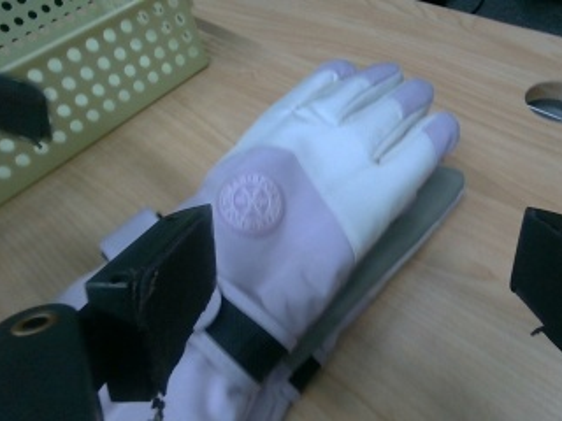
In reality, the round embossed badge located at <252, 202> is 2.9 cm wide.
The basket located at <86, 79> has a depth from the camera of 28.8 cm.
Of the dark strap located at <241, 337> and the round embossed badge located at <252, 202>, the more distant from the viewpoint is the round embossed badge.
